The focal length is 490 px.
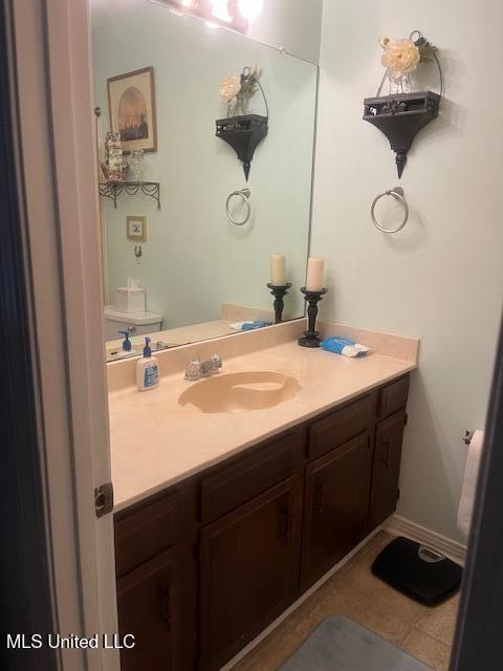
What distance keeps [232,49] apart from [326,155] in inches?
23.3

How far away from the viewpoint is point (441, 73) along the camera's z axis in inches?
72.6

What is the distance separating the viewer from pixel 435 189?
1932mm

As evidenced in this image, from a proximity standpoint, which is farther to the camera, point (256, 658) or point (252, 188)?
point (252, 188)

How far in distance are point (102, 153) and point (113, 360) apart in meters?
0.71

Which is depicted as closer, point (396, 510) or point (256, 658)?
point (256, 658)

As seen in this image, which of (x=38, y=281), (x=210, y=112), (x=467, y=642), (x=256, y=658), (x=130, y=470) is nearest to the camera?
(x=467, y=642)

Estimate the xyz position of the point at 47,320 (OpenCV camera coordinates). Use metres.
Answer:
(-0.31, -0.02, 0.75)

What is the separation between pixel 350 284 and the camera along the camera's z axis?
2264 mm

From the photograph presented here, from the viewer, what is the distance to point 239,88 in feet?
6.64

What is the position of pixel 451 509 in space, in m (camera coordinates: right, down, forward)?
(0.85, 0.74, 2.11)

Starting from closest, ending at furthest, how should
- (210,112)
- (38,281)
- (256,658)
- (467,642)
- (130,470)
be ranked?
(467,642)
(38,281)
(130,470)
(256,658)
(210,112)

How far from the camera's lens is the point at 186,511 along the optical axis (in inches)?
48.9

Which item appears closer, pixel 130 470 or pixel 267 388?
pixel 130 470

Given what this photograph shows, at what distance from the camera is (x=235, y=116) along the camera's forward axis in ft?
6.70

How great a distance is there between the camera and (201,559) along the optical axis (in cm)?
131

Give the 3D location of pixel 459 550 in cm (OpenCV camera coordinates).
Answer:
(88, 91, 209)

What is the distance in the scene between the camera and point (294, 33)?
6.82 ft

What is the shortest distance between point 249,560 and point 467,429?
3.53 feet

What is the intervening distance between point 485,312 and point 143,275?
1315 millimetres

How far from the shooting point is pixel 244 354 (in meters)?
2.17

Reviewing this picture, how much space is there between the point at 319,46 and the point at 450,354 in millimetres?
1448

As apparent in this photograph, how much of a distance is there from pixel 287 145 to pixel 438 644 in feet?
6.75
